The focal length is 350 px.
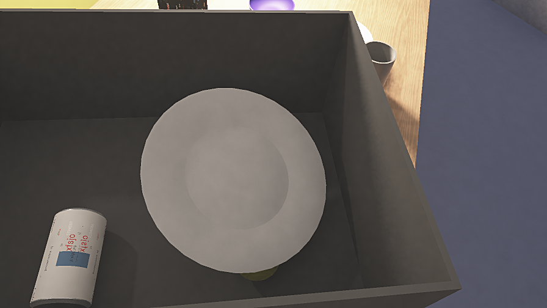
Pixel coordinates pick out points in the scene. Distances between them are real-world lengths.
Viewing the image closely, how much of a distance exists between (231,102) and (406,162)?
0.267 metres

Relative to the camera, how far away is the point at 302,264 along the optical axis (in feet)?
1.673

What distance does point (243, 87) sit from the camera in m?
0.612

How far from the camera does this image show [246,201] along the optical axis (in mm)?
479

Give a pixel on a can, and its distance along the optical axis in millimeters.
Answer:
(70, 260), 428 millimeters

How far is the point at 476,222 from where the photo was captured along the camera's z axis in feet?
4.643

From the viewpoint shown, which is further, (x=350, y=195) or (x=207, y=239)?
(x=350, y=195)

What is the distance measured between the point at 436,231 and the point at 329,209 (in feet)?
0.838

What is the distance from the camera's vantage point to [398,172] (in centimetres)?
37.9

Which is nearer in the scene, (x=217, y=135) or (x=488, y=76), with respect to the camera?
(x=217, y=135)

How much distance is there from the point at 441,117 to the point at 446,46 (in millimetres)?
619

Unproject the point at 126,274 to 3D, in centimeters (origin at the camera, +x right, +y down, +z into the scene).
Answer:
(-20.6, 16.8, 48.5)

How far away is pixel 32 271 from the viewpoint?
47.8 centimetres

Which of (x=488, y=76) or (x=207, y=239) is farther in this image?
(x=488, y=76)

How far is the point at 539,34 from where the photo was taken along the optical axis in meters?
2.238

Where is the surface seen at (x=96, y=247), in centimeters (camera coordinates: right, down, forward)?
(-23.6, 12.5, 46.0)

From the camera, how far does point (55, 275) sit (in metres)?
0.415

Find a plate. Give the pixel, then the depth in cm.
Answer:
(233, 180), 48.2 cm

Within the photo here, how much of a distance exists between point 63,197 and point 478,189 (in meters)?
1.559
